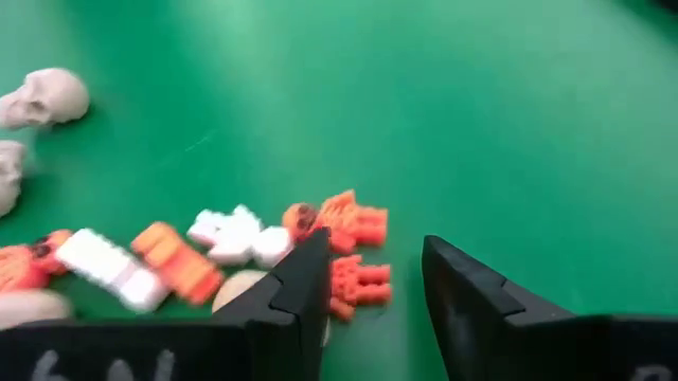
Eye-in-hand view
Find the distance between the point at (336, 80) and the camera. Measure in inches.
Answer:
6.4 in
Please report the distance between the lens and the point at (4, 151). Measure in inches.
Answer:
5.0 in
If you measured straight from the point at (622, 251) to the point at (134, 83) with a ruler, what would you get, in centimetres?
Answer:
21.4 cm
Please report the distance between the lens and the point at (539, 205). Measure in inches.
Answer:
4.9 in
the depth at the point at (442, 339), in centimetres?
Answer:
8.6 cm
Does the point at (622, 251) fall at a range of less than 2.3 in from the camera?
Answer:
No
